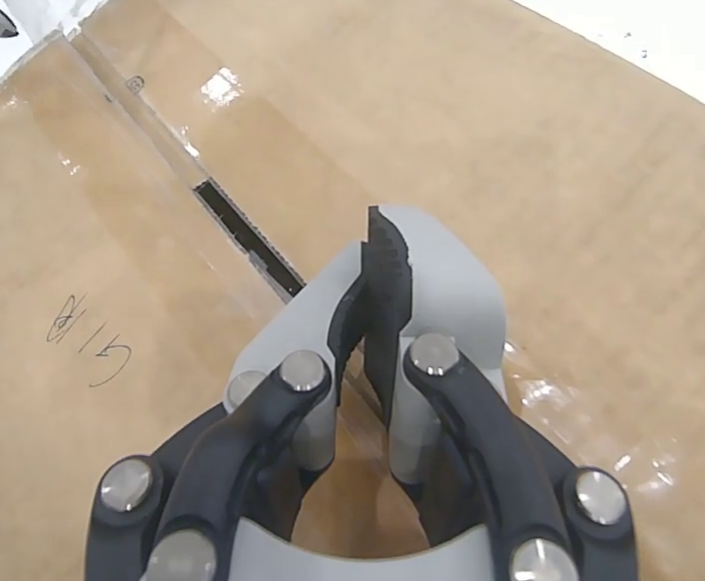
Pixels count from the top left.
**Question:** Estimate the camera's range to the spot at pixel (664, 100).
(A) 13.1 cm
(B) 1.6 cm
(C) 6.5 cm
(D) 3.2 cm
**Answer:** A

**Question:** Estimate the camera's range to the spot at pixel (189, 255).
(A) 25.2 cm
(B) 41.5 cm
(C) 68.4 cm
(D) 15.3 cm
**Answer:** D

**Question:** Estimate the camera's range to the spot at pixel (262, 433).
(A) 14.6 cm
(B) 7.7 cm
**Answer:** B

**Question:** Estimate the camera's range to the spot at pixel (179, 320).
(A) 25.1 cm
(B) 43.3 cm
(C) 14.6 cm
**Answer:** C

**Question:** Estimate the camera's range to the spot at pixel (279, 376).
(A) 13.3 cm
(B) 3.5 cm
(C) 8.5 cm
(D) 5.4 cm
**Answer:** C

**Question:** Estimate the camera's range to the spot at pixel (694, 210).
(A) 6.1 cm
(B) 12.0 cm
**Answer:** B

